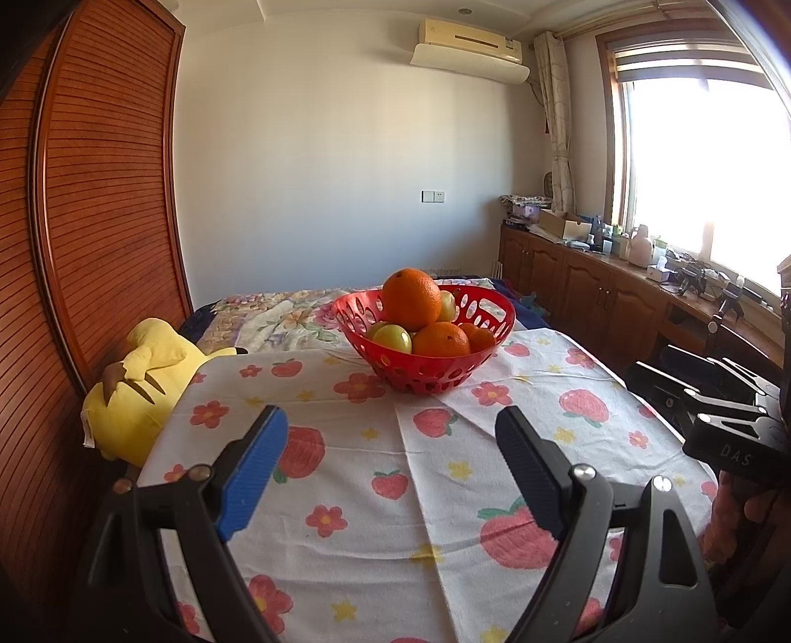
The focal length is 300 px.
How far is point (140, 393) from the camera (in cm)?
43.5
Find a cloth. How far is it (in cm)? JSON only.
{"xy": [391, 526], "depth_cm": 22.2}
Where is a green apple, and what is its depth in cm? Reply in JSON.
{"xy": [394, 338], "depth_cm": 35.4}
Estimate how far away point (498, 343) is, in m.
0.329
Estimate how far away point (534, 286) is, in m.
1.953
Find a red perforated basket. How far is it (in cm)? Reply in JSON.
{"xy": [416, 374], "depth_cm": 33.4}
